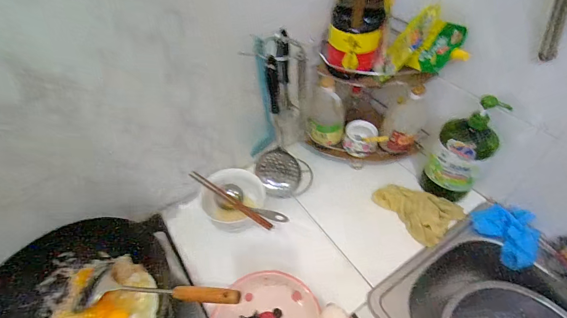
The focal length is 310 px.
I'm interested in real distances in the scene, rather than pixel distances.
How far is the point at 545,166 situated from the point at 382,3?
1.541ft

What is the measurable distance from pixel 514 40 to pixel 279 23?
0.452 meters

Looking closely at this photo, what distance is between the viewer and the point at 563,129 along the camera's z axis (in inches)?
22.46

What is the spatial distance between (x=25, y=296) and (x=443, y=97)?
3.089 feet

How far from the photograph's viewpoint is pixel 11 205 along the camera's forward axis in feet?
1.923

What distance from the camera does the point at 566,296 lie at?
0.626 metres

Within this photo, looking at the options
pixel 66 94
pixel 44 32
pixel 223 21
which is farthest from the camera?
pixel 223 21

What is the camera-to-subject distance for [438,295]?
0.633m

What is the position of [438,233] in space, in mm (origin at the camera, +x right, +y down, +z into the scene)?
(341, 164, 673)

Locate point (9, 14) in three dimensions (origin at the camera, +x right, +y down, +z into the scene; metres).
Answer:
(-0.376, -0.199, 0.420)

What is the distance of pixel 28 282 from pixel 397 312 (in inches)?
26.96

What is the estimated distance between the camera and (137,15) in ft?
1.697

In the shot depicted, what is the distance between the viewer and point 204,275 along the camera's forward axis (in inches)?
26.55

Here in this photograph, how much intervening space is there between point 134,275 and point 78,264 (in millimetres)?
132

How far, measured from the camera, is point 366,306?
1.991ft

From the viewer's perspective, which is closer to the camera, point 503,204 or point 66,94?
point 66,94

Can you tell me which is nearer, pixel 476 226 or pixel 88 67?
pixel 88 67

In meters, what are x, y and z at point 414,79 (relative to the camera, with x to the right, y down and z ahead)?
(0.292, -0.178, 0.682)

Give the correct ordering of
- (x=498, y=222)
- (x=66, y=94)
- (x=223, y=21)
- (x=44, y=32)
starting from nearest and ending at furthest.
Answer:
1. (x=44, y=32)
2. (x=66, y=94)
3. (x=223, y=21)
4. (x=498, y=222)

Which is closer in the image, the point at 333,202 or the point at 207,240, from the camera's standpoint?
the point at 207,240

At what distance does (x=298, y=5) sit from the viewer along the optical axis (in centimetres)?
65.1

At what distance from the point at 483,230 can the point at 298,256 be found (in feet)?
1.392

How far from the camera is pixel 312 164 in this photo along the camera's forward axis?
830mm
